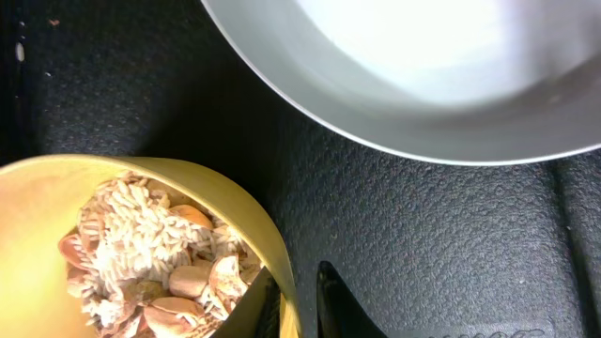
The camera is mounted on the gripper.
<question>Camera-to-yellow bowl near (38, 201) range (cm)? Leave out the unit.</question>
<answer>10.4</answer>
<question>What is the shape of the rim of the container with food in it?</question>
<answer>Rounded and curved</answer>
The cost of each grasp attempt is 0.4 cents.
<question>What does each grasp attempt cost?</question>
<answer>Each grasp attempt costs 0.4 cents.</answer>
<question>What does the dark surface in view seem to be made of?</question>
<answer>Textured black leather or vinyl</answer>
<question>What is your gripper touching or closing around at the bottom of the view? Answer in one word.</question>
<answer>Bowl</answer>
